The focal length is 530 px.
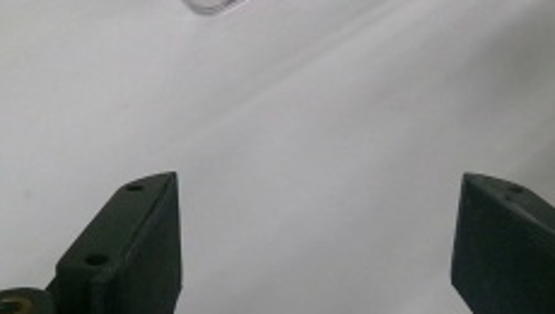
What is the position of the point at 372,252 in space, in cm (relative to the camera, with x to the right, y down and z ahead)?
(3.4, 3.4, 18.6)

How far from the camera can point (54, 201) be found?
0.595 ft

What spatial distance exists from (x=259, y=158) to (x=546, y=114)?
0.126 meters

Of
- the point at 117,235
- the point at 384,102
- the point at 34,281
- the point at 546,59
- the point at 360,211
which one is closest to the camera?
the point at 117,235

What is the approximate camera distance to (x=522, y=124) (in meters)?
0.220

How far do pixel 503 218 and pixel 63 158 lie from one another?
153mm

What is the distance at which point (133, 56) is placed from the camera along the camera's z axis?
0.700ft

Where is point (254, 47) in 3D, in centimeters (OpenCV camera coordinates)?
(-0.9, -4.5, 22.2)

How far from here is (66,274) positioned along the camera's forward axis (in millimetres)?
71

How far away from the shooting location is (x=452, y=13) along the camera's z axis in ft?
0.802

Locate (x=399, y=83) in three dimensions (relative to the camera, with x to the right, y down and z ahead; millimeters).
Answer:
(51, -30, 223)

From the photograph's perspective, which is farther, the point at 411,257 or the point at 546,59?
the point at 546,59

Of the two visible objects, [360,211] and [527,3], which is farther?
[527,3]

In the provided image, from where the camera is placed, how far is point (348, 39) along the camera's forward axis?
0.230 m

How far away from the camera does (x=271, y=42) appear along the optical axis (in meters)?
0.225

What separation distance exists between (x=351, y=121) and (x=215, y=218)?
6.7 cm

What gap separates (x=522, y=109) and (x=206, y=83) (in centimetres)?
13.3

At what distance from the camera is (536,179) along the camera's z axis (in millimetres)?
208

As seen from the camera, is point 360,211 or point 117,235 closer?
point 117,235

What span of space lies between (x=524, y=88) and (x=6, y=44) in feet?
0.704

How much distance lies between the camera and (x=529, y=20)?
249 millimetres

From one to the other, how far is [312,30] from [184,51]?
55 mm

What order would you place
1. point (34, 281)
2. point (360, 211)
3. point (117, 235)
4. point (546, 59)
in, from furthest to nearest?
point (546, 59), point (360, 211), point (34, 281), point (117, 235)
